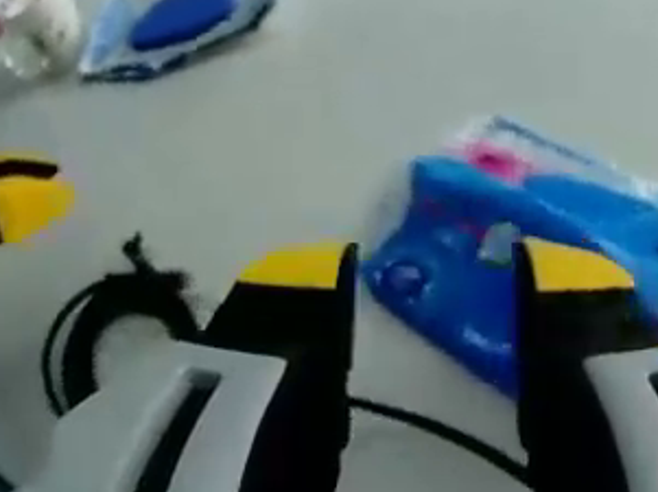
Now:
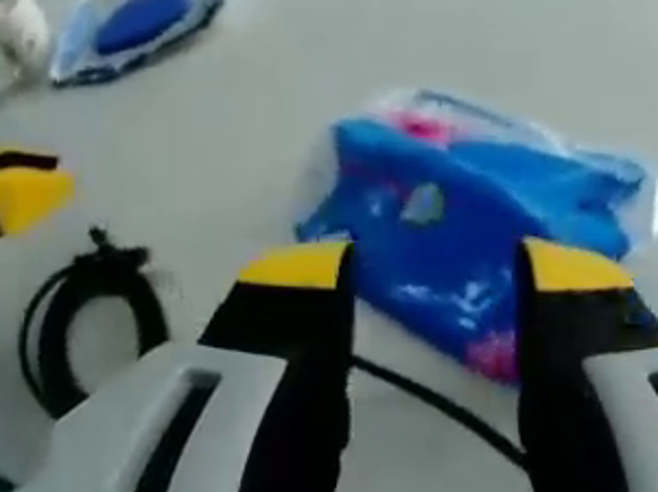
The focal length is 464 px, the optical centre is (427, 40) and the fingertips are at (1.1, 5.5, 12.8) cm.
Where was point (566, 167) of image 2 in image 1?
[643, 208]
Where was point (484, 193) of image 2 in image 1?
[568, 239]
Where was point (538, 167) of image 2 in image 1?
[618, 208]
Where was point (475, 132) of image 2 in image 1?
[551, 168]
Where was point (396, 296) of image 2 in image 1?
[468, 340]
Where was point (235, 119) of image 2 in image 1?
[286, 133]
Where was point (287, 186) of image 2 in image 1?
[352, 216]
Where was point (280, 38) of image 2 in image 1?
[335, 47]
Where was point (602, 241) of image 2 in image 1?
out of view
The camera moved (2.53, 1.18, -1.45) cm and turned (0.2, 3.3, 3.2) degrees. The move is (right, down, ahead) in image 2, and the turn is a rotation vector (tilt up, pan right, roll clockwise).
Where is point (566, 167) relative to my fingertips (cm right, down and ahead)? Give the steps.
In image 1: (643, 208)
Lens distortion: too large to triangulate
Depth by eye: about 19.7 cm
Right of the camera: about 6.3 cm
Down from the camera: about 5.7 cm
From the fingertips = (right, down, depth) - fingertips = (6.3, 5.7, 19.7) - (1.1, 5.5, 12.8) = (5.2, 0.2, 6.9) cm
Is that point where the fingertips would close? no
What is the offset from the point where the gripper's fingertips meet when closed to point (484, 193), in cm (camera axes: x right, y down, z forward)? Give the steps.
In image 1: (568, 239)
Lens distortion: too large to triangulate
Depth by eye: about 17.3 cm
Right of the camera: about 2.2 cm
Down from the camera: about 6.0 cm
From the fingertips = (right, down, depth) - fingertips = (2.2, 6.0, 17.3) - (1.1, 5.5, 12.8) = (1.1, 0.5, 4.5) cm
Is that point where the fingertips would close? no
